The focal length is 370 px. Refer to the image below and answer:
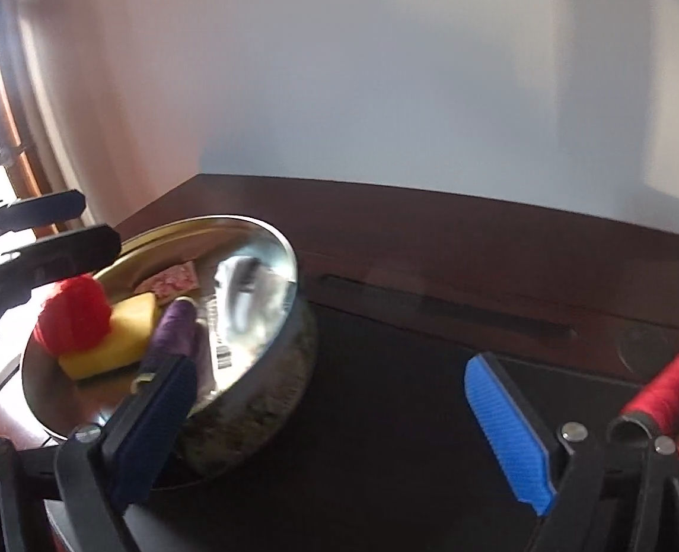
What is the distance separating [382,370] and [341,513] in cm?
11.7

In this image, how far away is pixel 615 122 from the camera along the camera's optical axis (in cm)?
30.2

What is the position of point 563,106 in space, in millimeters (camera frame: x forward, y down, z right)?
(329, -193, 263)

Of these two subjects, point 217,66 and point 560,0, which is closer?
point 560,0

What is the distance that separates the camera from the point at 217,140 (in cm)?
64.5

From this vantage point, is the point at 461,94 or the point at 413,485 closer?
the point at 413,485

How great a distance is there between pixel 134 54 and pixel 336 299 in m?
0.731

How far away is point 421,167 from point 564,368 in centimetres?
34.0

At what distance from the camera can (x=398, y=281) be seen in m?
0.355

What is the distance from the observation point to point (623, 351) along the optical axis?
230 millimetres

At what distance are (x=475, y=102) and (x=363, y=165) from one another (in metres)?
0.199

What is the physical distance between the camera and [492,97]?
371 mm

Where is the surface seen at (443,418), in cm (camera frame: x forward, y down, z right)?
(22.8, 9.8, 7.1)

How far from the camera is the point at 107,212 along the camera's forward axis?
1075 millimetres

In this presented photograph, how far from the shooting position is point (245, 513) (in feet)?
0.617

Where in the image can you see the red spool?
(663, 396)

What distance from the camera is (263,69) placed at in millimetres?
496

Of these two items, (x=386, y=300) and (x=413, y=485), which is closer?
(x=413, y=485)
